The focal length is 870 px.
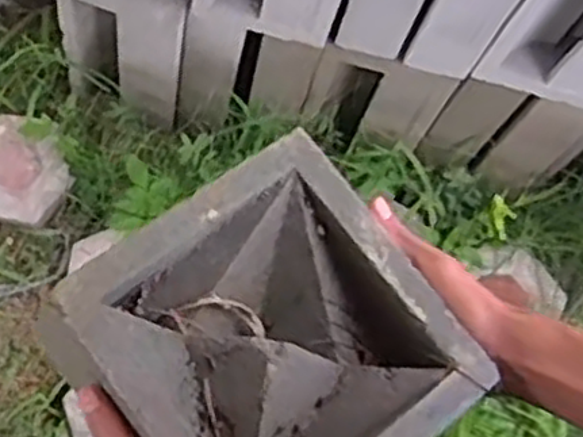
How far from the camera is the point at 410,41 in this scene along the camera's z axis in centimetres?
123.9

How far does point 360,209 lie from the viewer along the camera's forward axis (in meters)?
0.561

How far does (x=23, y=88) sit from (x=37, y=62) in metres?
0.092

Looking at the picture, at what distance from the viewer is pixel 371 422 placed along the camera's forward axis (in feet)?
1.758

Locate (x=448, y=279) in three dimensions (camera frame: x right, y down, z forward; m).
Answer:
(0.094, 0.038, 0.555)

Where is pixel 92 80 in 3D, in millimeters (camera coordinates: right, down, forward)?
(-331, -231, 1430)

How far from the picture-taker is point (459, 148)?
1.444 meters

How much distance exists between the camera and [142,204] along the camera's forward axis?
1.342 meters

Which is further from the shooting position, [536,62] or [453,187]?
[453,187]

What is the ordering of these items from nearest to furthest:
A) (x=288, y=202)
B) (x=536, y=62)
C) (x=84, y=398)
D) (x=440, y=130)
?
(x=84, y=398), (x=288, y=202), (x=536, y=62), (x=440, y=130)

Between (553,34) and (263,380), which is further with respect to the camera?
(553,34)

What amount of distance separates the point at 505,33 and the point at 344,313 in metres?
0.723

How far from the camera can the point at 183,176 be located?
1.390 metres

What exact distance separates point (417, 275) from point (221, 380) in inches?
5.43

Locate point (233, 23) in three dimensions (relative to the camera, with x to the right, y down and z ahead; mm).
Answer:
(-86, -283, 1282)

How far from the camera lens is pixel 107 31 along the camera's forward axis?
1.336m

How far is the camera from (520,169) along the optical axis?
4.837ft

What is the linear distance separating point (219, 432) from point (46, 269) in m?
1.028

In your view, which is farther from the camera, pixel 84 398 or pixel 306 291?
pixel 306 291

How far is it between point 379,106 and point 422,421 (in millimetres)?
949

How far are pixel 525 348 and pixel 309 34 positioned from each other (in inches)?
31.17

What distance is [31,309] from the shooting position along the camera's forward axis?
1446 millimetres

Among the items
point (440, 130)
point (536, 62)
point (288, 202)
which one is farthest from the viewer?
point (440, 130)
